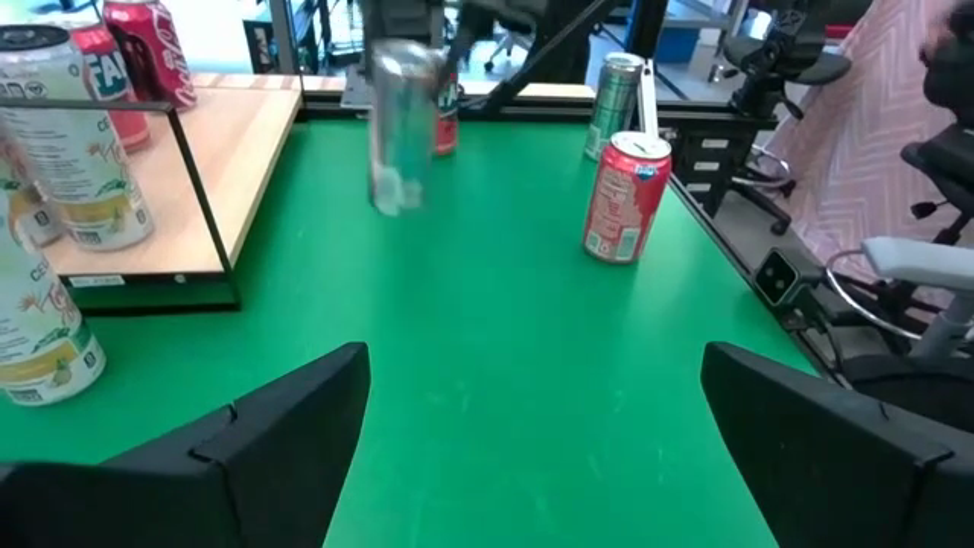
With zero at the image's left edge, would a horizontal ruler reading at the white can @ x=69, y=142 exceed one at the red can @ x=633, y=165?
no
If this photo were turned upside down, would the red can @ x=633, y=165 show up to the left or right of the white can @ x=69, y=142?
left
